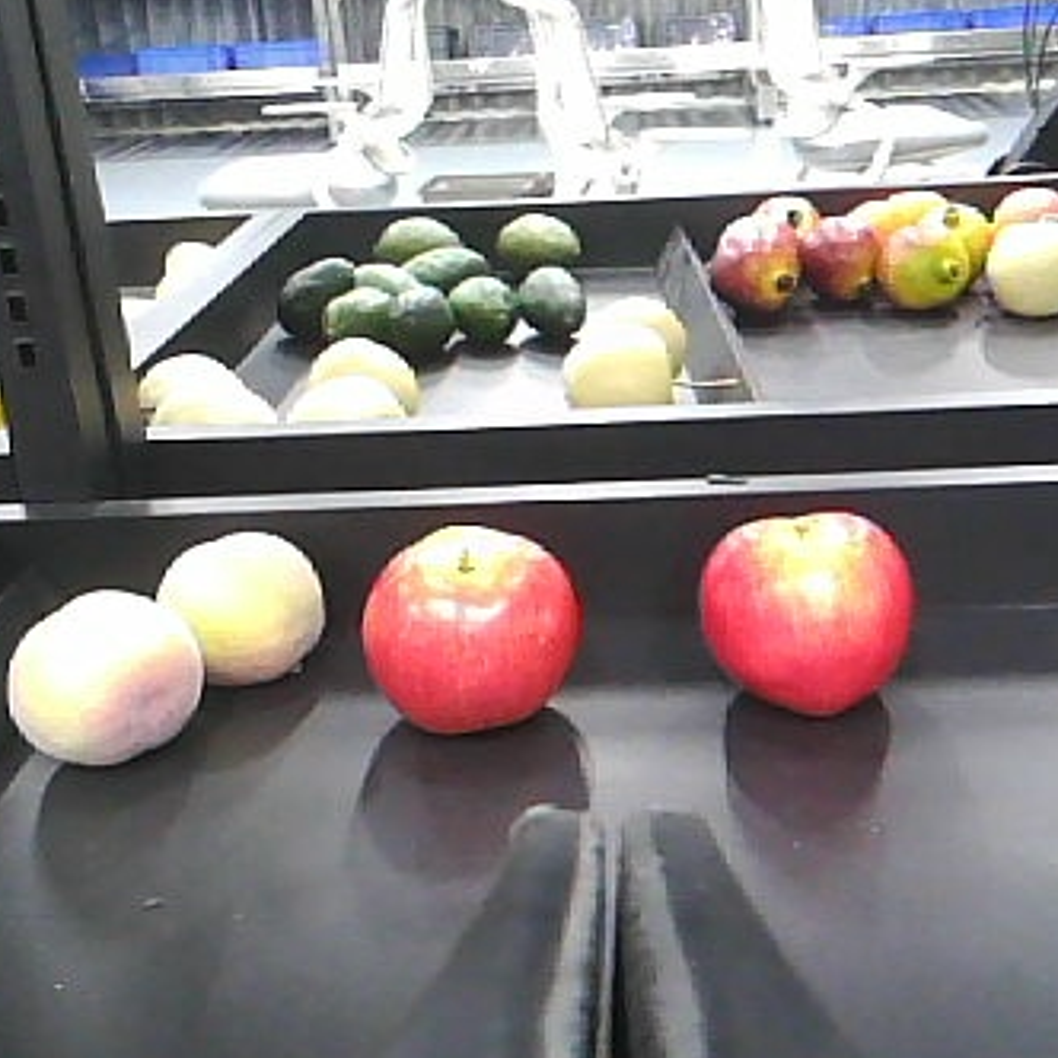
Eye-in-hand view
Q: What would you say the width of the red apple at <811, 591> is?
A: 94 mm.
